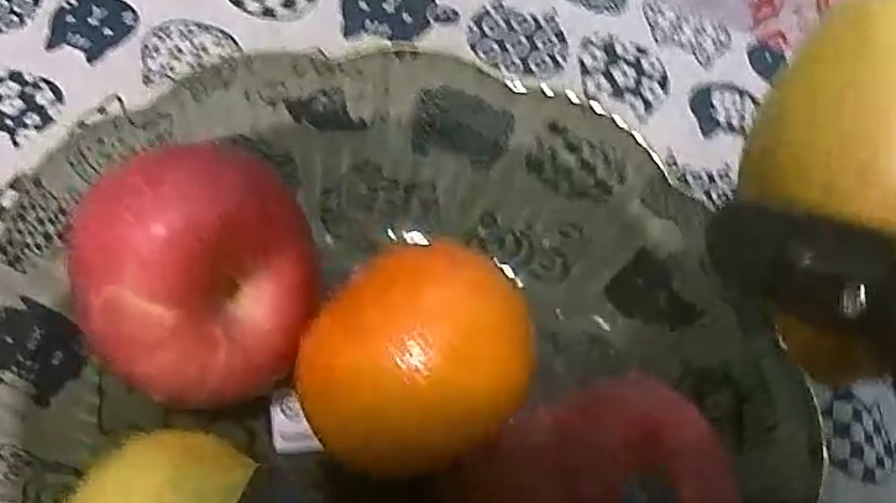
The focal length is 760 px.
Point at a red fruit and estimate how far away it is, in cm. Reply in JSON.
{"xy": [189, 244], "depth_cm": 18.1}
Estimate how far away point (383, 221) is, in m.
0.270
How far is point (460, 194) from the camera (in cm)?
27.7
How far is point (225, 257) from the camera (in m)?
0.189
